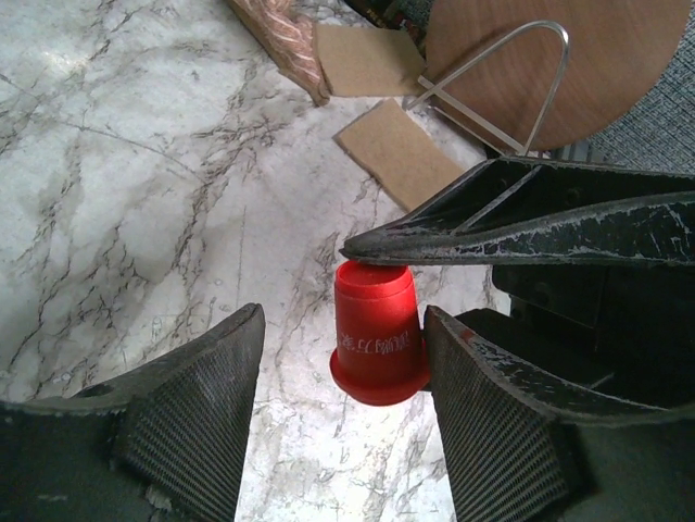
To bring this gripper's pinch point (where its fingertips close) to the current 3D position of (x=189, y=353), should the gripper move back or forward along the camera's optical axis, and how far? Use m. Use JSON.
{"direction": "back", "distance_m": 0.051}

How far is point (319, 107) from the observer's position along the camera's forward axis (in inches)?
17.76

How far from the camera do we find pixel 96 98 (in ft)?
1.173

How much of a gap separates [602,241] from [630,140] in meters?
0.603

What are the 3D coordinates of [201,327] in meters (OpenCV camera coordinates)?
(-0.110, 0.049, 0.320)

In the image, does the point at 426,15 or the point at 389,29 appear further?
the point at 426,15

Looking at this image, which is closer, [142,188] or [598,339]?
[598,339]

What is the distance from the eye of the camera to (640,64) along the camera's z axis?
0.431 meters

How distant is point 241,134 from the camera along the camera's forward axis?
1.312ft

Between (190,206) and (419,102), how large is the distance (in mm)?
295

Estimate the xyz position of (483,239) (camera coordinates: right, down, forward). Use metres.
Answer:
(0.041, -0.007, 0.128)

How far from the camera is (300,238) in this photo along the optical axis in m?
0.382

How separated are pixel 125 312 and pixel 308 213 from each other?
174 mm

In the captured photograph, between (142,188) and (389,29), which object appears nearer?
(142,188)

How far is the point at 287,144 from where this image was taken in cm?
41.6

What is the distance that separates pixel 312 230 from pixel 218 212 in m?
0.083

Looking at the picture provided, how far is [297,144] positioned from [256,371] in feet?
1.054

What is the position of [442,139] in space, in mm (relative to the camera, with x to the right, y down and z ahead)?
(113, -146, 505)

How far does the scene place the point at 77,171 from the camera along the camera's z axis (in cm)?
32.8

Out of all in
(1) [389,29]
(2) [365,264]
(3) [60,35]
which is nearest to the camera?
(2) [365,264]

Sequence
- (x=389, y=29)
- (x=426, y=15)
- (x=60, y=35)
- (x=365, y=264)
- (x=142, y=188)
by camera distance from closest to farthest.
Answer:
(x=365, y=264) < (x=142, y=188) < (x=60, y=35) < (x=389, y=29) < (x=426, y=15)

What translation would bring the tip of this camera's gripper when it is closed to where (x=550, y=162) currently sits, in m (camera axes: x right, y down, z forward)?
(0.080, -0.054, 0.004)

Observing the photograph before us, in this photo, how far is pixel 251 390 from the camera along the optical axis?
13.5 cm

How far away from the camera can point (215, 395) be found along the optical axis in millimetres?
101

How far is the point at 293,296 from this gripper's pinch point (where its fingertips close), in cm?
21.2

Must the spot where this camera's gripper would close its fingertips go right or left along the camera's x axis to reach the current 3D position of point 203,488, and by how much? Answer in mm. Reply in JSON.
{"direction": "left", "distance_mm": 25}

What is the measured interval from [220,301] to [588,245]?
0.893ft
